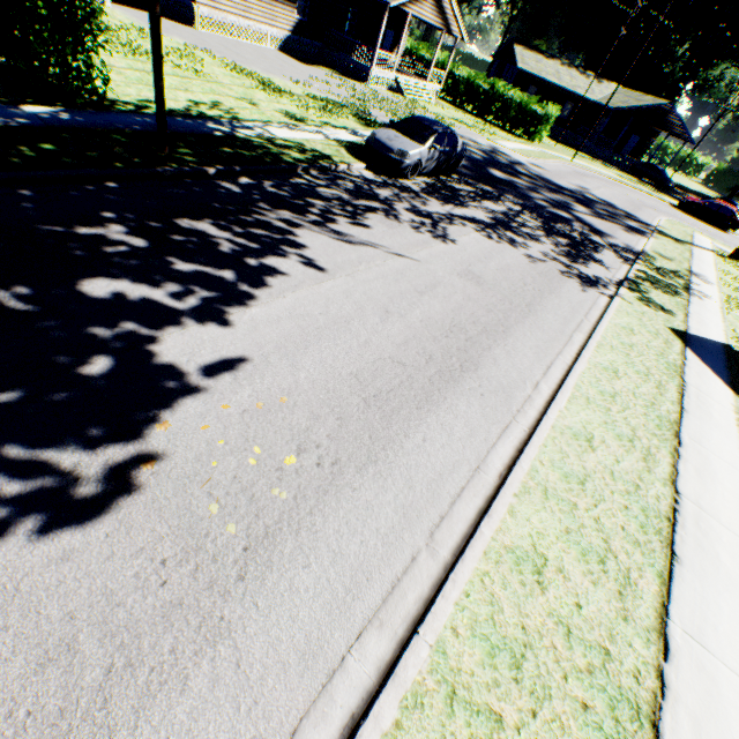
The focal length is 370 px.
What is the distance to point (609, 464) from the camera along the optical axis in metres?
5.56

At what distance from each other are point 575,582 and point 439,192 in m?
12.8

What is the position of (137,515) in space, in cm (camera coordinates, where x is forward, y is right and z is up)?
(329, -206, -130)

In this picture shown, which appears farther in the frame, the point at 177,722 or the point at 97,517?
the point at 97,517

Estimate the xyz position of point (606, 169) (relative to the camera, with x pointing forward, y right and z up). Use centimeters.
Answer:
(3669, 2356, 1989)

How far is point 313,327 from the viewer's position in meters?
5.85

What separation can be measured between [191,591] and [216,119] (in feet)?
41.8

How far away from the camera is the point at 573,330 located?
8711 millimetres

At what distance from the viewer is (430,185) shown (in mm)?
13609

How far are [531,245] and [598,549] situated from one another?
1039cm

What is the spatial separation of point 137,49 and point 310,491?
18.6 m

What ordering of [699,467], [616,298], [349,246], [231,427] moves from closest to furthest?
1. [231,427]
2. [699,467]
3. [349,246]
4. [616,298]

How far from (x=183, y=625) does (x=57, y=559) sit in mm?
1121

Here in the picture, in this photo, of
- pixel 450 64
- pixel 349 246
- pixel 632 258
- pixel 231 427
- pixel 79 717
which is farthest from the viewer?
pixel 450 64

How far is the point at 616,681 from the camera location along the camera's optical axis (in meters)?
3.44

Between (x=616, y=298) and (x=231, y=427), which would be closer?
(x=231, y=427)

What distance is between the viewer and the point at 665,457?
6125 mm

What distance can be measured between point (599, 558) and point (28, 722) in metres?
5.25

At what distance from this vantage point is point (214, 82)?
14.4 m

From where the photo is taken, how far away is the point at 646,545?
4.69 m

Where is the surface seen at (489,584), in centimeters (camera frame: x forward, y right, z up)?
(372, 120, -217)

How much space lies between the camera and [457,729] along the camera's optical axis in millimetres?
2850

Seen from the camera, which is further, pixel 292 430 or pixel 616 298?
pixel 616 298
